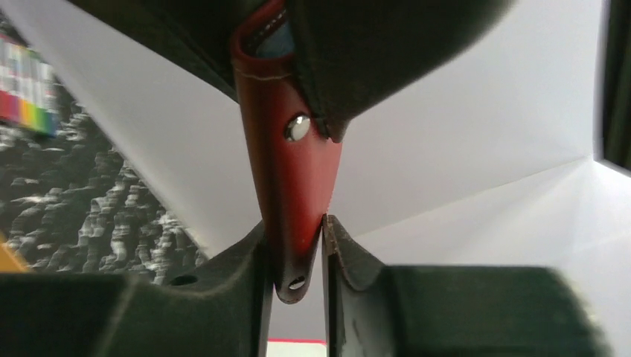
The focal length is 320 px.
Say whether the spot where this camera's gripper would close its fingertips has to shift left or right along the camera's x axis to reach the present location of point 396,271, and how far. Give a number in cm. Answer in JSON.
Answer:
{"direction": "right", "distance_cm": 1.7}

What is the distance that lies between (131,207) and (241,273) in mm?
613

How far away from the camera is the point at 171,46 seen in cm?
6.0

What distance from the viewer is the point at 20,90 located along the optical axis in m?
0.45

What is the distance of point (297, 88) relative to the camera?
0.06m

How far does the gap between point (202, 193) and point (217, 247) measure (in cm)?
17.3

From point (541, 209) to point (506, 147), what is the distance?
0.540 ft

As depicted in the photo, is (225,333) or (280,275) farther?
(280,275)

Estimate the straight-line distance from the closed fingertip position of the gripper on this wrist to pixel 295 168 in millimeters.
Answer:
73

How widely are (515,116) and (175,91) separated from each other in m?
0.71

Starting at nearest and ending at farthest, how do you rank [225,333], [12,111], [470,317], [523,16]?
[470,317] → [225,333] → [12,111] → [523,16]

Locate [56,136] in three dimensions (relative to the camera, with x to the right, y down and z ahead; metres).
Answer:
(-0.402, -0.070, 0.493)

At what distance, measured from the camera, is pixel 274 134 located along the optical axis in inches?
2.70

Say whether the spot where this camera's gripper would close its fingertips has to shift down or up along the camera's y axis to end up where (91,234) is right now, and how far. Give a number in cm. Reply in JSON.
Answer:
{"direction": "down", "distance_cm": 6.3}

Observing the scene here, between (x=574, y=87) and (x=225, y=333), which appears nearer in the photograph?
(x=225, y=333)

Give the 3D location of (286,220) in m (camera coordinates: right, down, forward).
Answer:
(-0.009, 0.011, 0.095)

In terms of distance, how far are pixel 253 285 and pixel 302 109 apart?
50mm

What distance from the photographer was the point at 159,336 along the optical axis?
0.04m

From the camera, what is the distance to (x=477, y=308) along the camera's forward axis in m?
0.03

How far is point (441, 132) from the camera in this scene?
699 millimetres

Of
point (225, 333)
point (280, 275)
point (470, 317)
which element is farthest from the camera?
point (280, 275)

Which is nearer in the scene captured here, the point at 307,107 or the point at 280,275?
the point at 307,107

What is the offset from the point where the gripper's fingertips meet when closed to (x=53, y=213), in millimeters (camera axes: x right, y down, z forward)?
(-356, 26, 294)

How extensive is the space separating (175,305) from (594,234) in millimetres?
873

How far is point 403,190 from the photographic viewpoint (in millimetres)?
780

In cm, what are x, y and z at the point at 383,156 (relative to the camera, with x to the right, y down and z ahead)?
(14.9, -5.6, 71.3)

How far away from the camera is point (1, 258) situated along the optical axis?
1.090 feet
